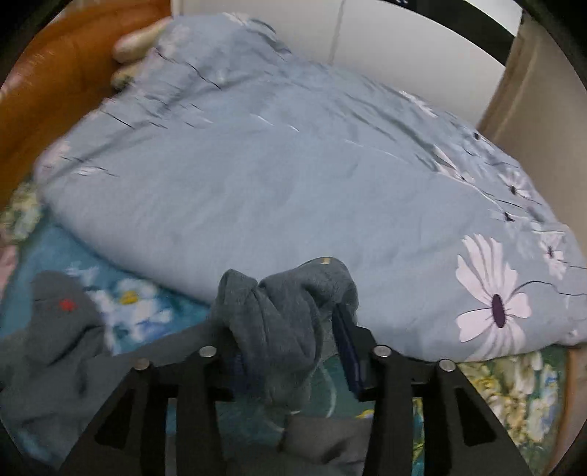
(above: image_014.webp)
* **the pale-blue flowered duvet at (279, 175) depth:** 33.1 cm
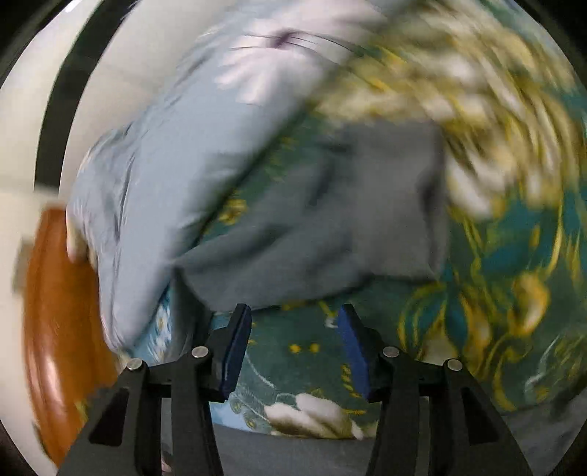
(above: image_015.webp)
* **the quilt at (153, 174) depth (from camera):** 44.3 cm
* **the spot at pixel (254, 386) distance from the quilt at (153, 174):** 49.7 cm
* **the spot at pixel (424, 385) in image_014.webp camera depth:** 6.1 cm
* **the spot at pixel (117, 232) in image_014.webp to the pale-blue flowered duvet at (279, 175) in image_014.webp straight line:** 26.0 cm
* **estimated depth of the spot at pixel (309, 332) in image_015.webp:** 17.4 cm
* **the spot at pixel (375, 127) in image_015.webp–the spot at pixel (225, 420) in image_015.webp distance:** 38.2 cm
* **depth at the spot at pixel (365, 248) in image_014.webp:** 26.8 cm
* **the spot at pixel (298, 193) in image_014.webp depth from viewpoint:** 31.3 cm
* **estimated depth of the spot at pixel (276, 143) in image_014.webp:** 38.5 cm
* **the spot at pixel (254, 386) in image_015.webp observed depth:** 20.8 cm
